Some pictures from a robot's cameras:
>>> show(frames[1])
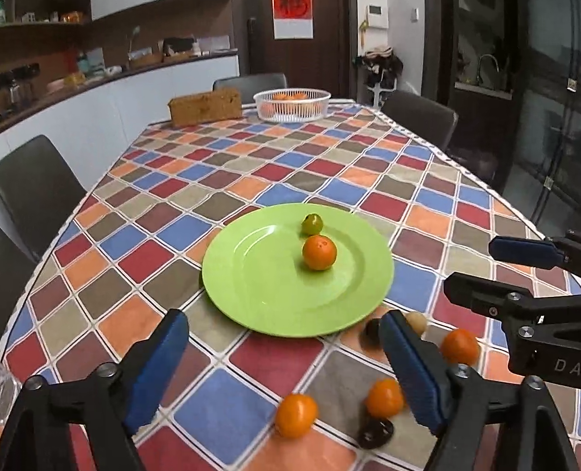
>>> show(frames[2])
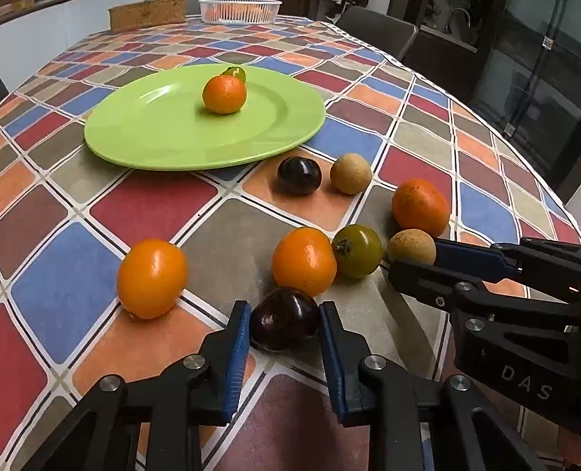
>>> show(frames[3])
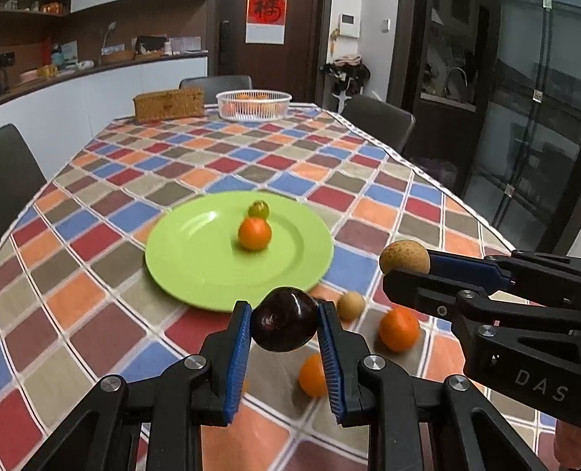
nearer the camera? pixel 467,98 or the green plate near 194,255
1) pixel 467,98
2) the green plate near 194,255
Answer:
2)
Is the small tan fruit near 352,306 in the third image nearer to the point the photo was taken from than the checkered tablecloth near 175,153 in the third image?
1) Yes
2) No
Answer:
1)
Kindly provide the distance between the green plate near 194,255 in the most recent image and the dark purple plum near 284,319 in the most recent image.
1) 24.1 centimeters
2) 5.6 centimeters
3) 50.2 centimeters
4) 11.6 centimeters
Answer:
1)
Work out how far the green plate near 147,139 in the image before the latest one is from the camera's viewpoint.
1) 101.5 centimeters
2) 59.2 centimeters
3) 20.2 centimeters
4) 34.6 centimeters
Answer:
3)
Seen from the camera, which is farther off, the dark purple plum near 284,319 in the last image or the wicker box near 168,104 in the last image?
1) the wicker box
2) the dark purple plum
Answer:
1)
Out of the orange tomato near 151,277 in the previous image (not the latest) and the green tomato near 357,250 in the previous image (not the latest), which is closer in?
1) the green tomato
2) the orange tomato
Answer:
2)
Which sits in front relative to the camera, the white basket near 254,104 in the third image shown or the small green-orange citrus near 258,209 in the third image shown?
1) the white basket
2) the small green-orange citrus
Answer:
2)
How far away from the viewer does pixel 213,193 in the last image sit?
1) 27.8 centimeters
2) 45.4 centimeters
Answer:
2)
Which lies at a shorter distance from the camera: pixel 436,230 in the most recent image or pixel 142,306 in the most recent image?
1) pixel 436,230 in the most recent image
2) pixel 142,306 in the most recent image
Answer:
2)
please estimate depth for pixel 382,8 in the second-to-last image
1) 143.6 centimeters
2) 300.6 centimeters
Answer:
1)
